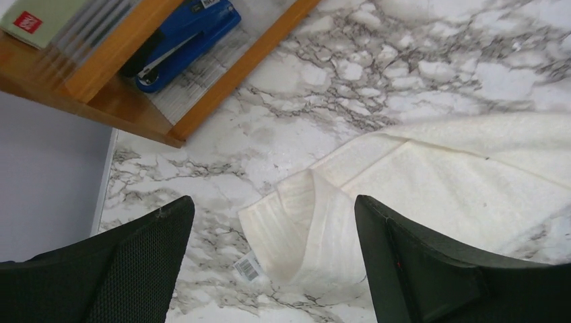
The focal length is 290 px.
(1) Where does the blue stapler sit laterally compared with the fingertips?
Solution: Looks like 87 mm left.
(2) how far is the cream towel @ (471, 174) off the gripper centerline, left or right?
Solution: That's 197 mm right.
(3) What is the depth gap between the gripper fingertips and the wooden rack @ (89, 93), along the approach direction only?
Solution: About 93 mm.
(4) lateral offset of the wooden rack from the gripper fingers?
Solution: My estimate is 135 mm left.
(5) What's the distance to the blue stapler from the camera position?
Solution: About 327 mm from the camera.
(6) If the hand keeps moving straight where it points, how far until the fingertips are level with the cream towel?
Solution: Close to 101 mm.
